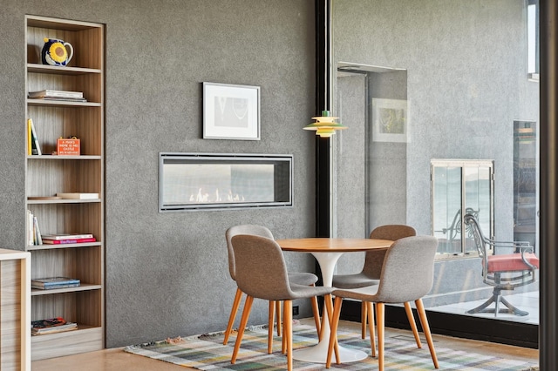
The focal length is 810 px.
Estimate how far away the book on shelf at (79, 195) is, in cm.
532.8
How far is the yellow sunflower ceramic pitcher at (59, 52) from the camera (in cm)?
521.1
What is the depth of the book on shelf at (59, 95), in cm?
521.5
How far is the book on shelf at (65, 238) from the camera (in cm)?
528.9
